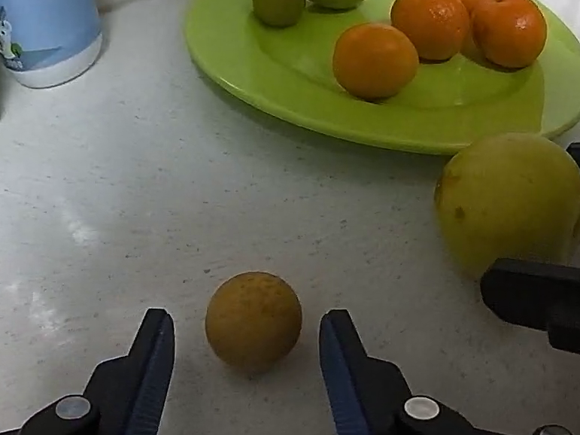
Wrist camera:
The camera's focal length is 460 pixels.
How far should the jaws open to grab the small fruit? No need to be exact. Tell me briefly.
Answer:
3 cm wide.
